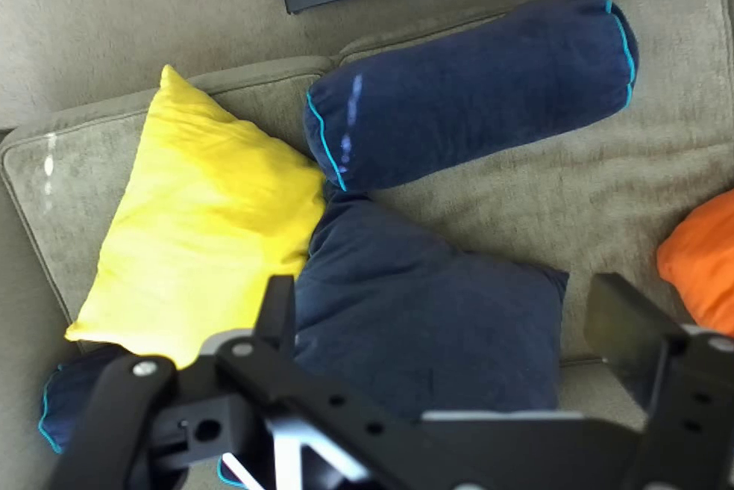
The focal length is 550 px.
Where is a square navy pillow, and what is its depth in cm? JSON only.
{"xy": [429, 320], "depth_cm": 67.1}
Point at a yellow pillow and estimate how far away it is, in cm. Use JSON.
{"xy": [220, 211], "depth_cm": 73.6}
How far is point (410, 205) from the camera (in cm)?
85.6
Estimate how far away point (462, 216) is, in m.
0.856
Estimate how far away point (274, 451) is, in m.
0.100
